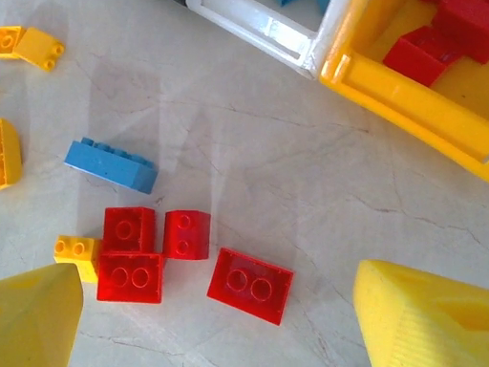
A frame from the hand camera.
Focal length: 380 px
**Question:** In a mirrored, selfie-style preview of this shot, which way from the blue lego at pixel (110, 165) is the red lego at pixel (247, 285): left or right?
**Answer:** left

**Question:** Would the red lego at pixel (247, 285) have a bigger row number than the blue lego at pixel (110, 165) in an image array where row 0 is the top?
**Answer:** yes

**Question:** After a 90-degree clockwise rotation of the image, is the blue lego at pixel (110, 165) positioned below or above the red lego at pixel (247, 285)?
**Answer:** above

